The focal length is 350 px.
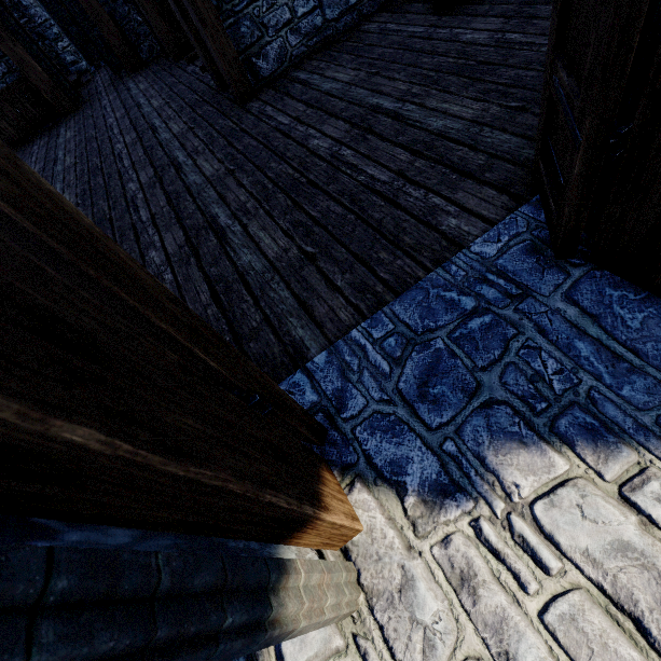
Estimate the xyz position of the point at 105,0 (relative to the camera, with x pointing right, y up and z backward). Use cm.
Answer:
(-549, 805, -832)

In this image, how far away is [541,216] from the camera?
202cm

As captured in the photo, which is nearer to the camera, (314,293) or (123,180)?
(314,293)

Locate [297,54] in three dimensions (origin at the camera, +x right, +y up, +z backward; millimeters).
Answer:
(-488, 4061, -5012)

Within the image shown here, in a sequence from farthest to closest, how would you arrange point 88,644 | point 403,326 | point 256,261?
1. point 256,261
2. point 403,326
3. point 88,644

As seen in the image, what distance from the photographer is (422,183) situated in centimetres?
260

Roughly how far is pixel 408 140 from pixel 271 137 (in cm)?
179

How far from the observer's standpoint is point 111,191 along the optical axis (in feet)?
15.9

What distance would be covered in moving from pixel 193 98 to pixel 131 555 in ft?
23.7

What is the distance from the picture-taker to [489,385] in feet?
5.30

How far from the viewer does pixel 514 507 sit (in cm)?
134

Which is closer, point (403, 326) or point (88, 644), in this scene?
point (88, 644)

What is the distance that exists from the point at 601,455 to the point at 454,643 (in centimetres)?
86

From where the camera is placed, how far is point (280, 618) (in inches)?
33.5

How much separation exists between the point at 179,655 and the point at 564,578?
1.26 m

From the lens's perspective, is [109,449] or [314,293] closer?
[109,449]

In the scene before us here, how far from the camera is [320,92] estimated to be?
13.7 feet

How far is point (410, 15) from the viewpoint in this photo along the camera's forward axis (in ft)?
14.8

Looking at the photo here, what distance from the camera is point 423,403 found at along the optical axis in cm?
168

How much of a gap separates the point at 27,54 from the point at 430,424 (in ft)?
40.3

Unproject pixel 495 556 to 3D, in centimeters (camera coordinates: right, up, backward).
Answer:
(61, -83, -128)

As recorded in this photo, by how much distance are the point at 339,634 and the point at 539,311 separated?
5.44 feet

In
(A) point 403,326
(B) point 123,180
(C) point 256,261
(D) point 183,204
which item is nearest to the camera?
(A) point 403,326
